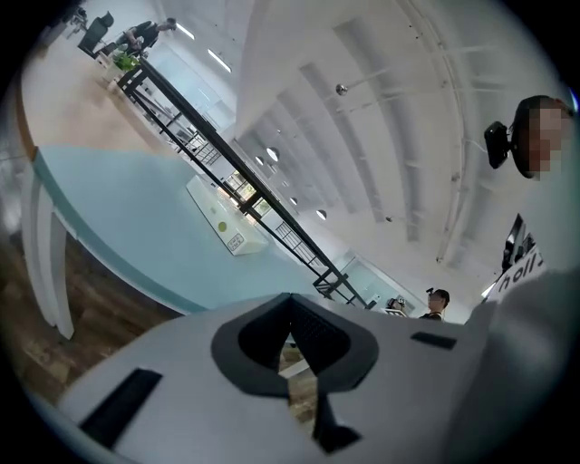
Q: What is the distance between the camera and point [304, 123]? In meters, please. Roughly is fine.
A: 3.86 meters
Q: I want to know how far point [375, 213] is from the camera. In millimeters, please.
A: 4796 millimeters
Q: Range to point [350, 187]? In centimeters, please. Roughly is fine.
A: 489 centimeters
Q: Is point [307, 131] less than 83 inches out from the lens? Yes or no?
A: no
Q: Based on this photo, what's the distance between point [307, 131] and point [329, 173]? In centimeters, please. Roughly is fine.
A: 177 centimeters
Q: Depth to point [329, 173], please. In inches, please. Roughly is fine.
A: 199 inches
